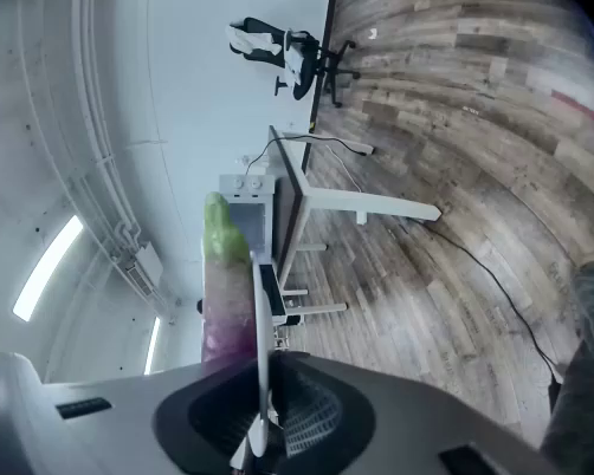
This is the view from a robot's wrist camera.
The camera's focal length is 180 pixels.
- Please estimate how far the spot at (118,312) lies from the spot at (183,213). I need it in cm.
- Approximately 229 centimetres.
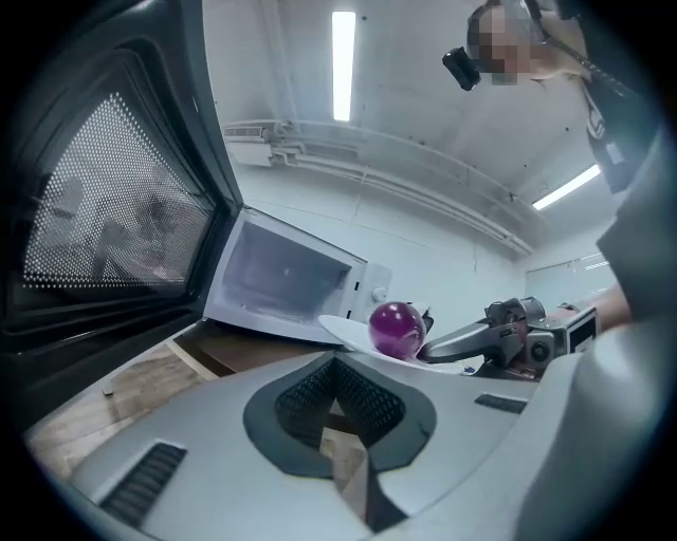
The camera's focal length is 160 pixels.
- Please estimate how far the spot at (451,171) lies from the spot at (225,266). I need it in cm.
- Approximately 329 centimetres.
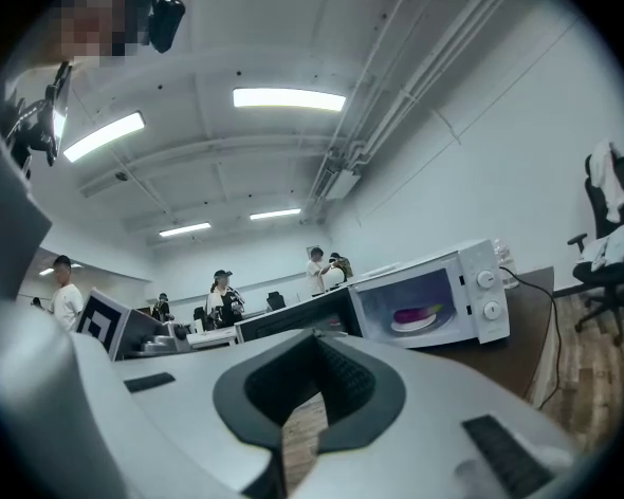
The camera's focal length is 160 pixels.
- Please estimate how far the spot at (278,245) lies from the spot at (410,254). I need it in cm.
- Approximately 341 centimetres.
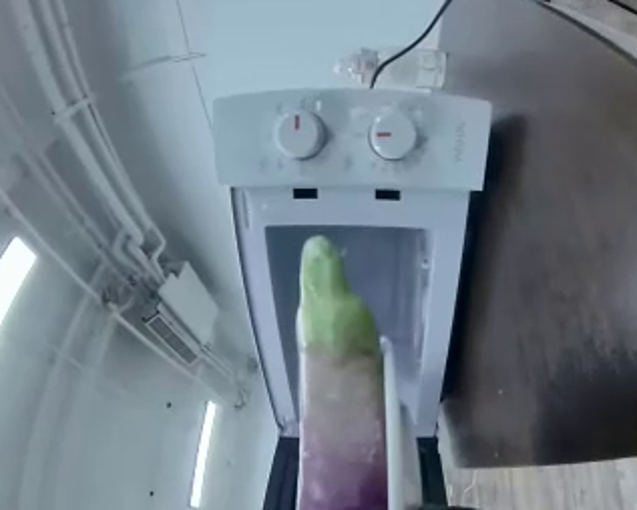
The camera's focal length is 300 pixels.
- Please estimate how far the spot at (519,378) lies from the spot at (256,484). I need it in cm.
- Approximately 456 centimetres.
